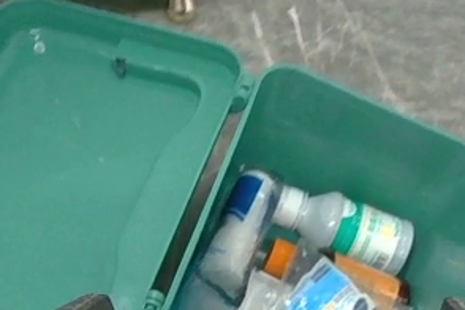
Q: From where the camera stands, is the medicine kit at pixel [32, 184] or the white bottle at pixel [361, 231] closer?
A: The medicine kit
Q: Can you estimate how wide the white bottle at pixel [361, 231] actually is?
A: Approx. 0.04 m
Q: Give me the longest visible dimension of the white bottle at pixel [361, 231].
A: Approx. 0.10 m
